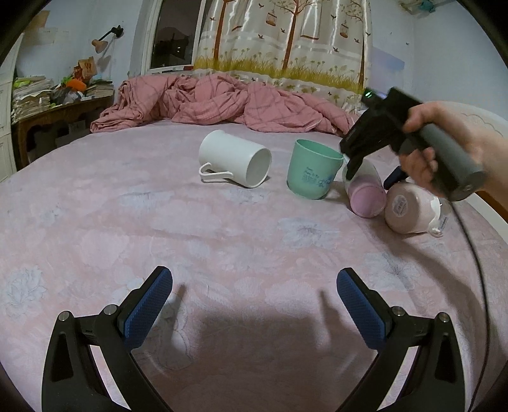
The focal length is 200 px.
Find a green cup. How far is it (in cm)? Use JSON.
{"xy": [313, 174], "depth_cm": 35.0}
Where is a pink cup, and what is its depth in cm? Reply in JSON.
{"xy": [410, 209], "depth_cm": 24.4}
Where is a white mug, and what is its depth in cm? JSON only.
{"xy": [235, 162], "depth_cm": 34.5}
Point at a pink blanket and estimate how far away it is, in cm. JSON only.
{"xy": [222, 101], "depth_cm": 98.2}
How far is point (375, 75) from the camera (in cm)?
113.8
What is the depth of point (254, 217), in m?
0.28
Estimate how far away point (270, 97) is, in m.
1.08
